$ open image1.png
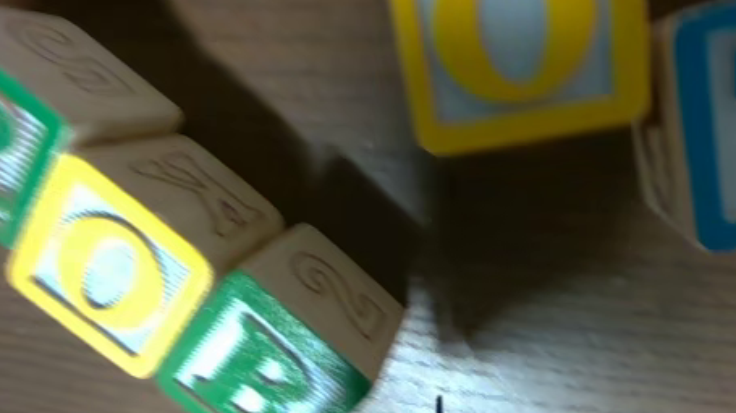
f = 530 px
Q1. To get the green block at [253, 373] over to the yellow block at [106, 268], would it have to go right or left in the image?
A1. left

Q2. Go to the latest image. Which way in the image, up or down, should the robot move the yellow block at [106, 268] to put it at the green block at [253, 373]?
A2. down

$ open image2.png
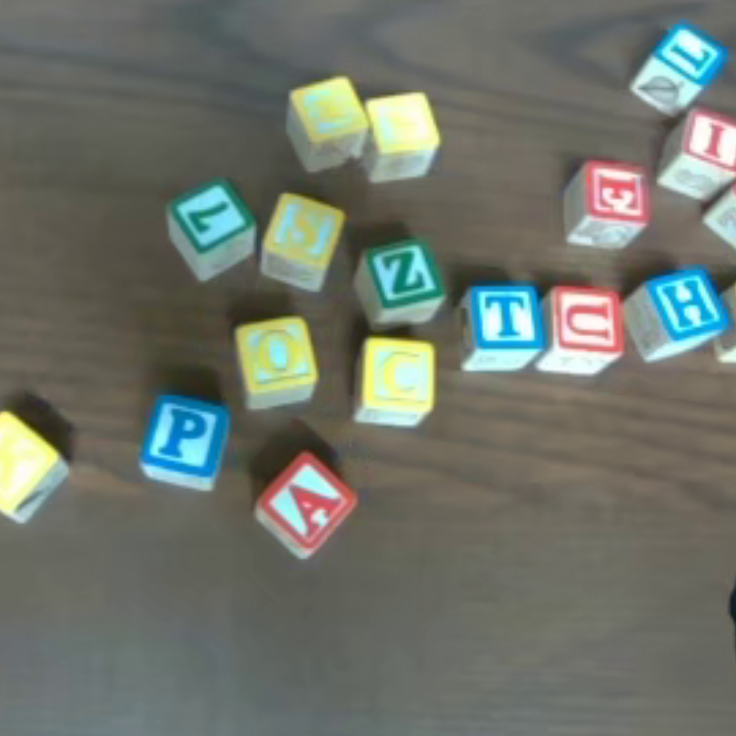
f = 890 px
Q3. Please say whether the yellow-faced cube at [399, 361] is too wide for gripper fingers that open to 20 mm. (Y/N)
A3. Y

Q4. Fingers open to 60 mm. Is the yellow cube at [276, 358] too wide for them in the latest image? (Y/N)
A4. N

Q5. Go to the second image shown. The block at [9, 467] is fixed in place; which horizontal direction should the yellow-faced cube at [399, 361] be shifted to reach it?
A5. left

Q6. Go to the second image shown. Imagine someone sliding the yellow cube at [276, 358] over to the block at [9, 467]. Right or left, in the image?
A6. left

